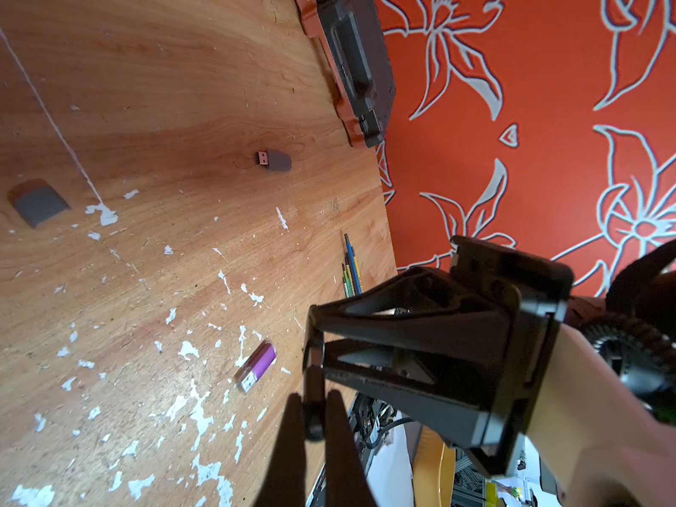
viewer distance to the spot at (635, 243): 23.0 in
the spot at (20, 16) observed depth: 5.2 in
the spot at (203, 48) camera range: 9.3 in
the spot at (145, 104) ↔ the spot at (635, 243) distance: 31.7 in
